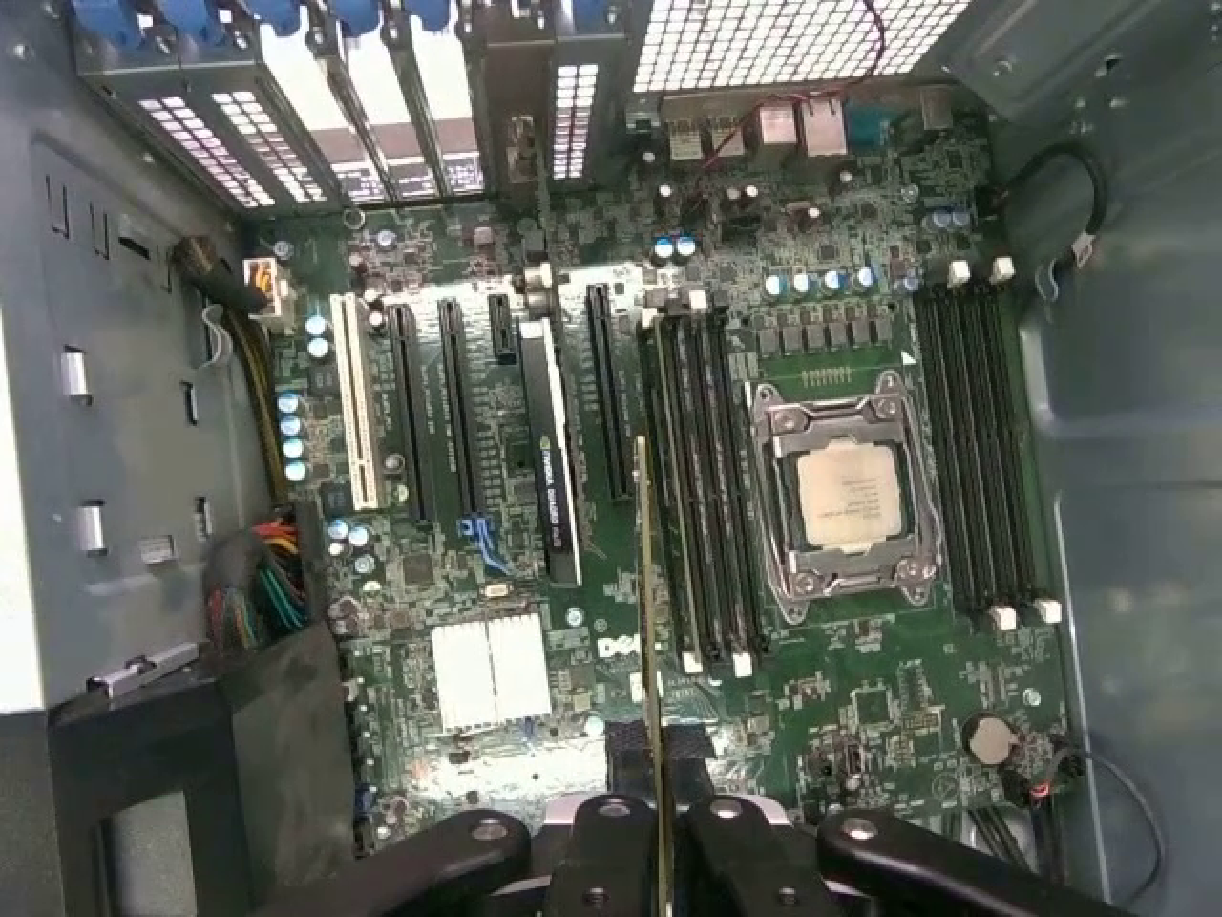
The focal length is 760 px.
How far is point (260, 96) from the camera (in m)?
0.221
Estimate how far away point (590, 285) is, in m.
0.314
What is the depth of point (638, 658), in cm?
31.8
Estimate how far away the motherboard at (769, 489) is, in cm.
32.6
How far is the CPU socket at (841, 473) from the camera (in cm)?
32.5
